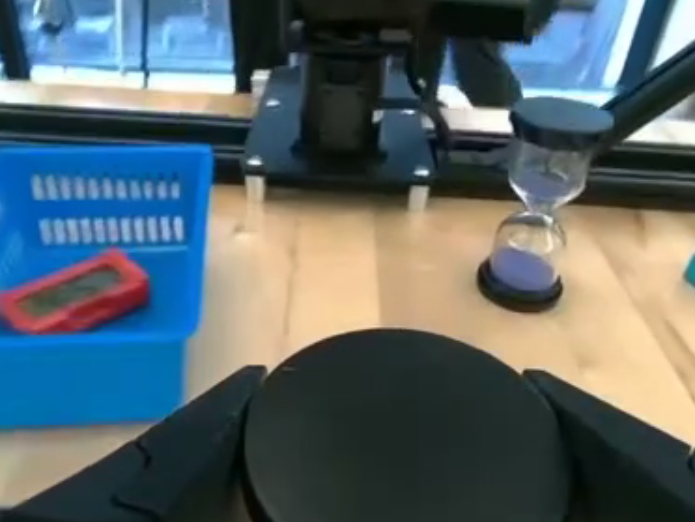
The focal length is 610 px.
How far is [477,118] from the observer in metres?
0.535

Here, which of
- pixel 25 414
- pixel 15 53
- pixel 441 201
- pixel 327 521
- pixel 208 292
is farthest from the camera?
pixel 15 53

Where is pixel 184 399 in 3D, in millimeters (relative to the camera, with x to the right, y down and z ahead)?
(-64, 54, 232)

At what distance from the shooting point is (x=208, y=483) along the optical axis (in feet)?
0.230

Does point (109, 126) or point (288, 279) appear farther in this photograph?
point (109, 126)

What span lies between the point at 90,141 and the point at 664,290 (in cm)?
38.9

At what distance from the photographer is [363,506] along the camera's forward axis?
7.4 cm

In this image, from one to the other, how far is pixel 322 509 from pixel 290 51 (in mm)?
342

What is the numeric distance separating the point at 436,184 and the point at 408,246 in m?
0.066

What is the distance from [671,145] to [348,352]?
1.523 ft

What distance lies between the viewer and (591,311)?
0.322 metres

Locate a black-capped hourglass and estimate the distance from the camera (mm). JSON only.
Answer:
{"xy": [385, 455], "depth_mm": 81}

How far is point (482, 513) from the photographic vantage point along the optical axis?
0.245 ft

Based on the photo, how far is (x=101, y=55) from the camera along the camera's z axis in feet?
7.736

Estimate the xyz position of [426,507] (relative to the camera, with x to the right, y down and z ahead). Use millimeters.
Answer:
(10, 31, 75)

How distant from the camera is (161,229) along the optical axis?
0.337 m

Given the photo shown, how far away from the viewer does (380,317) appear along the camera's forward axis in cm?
30.7

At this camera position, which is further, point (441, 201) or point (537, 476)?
point (441, 201)
